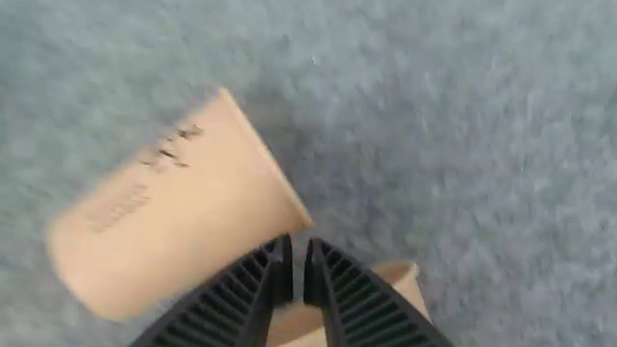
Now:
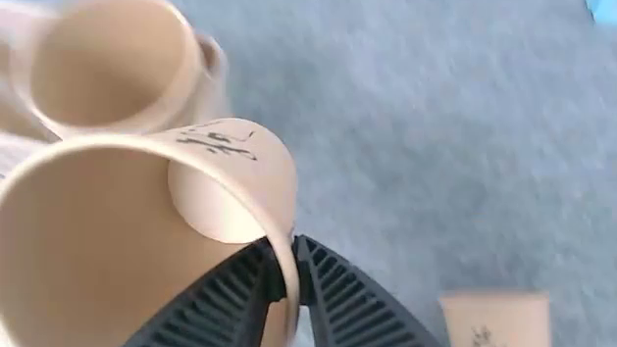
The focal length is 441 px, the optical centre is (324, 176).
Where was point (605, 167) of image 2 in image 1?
[459, 35]
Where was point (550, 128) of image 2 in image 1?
[369, 6]
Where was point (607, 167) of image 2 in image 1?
[461, 34]
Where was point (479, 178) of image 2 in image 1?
[286, 113]
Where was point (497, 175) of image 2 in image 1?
[313, 99]
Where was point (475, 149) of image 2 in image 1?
[269, 71]
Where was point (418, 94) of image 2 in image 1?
[160, 16]
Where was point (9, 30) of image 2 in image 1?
out of view
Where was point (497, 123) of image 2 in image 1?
[292, 23]
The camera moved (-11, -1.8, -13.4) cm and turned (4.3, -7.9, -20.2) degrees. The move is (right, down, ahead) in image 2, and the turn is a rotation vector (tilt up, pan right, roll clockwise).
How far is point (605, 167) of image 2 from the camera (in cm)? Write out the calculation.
In image 1: (459, 35)
Lens distortion: small
Without the rotation = (459, 35) rotated by (-4.3, 7.9, 20.2) degrees = (562, 131)
Shift in x = 562 - 605 = -43 px
Pixels from centre = 562 - 324 = 238 px
Depth = (focal length × move right - pixels from centre × move ahead) / shift = (441 × (-11) - 238 × (-13.4)) / (-43) = (-4851 - (-3189.2)) / (-43) = -1661.8 / (-43) = 38.6 cm
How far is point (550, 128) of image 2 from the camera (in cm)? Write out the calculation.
In image 1: (369, 6)
Lens distortion: small
Without the rotation = (369, 6) rotated by (-4.3, 7.9, 20.2) degrees = (480, 74)
Shift in x = 480 - 550 = -70 px
Pixels from centre = 480 - 324 = 156 px
Depth = (focal length × move right - pixels from centre × move ahead) / shift = (441 × (-11) - 156 × (-13.4)) / (-70) = (-4851 - (-2090.4)) / (-70) = -2760.6 / (-70) = 39.4 cm
